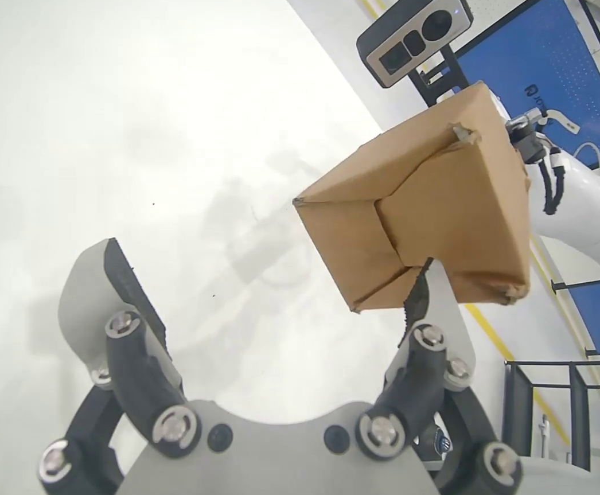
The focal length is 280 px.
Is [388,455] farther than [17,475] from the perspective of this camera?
No

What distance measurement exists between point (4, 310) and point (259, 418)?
205 mm

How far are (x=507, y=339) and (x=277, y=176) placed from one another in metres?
2.547

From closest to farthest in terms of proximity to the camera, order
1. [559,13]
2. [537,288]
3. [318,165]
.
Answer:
1. [318,165]
2. [559,13]
3. [537,288]

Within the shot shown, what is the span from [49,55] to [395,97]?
7.458ft

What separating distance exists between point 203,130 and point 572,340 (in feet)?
14.951

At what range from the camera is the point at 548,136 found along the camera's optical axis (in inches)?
91.25

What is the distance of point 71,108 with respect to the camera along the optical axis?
0.645 feet

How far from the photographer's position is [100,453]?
6.1 cm

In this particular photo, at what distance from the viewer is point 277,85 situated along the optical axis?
359 millimetres

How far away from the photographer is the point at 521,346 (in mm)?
2252

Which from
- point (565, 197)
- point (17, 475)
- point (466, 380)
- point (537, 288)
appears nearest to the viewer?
point (466, 380)

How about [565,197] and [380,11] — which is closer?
[565,197]

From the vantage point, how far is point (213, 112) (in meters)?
0.284

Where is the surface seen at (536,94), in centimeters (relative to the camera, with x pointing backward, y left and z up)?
(-218.1, -190.6, 123.2)

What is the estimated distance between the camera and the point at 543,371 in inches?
91.85

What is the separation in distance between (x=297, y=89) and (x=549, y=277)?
4.176m

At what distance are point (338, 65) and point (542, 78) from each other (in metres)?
1.718

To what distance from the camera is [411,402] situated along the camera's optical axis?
0.067 meters

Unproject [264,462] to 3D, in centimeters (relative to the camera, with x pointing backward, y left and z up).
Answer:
(-5.4, 0.7, -4.4)

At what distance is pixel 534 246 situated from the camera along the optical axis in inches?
126.62

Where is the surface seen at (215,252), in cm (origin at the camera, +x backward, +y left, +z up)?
(-24.9, 7.8, -0.4)

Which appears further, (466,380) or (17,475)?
(17,475)
